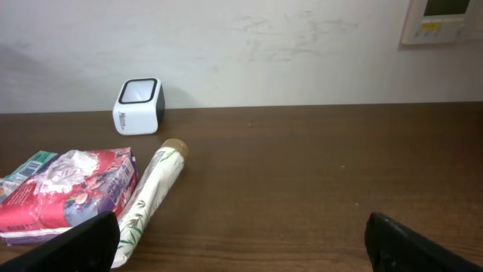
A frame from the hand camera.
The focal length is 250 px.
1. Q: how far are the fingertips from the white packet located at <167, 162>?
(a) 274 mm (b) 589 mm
a
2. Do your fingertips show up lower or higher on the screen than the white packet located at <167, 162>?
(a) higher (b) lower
b
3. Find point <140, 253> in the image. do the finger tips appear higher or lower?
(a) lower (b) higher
b
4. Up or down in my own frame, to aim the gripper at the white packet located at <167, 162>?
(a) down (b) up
a
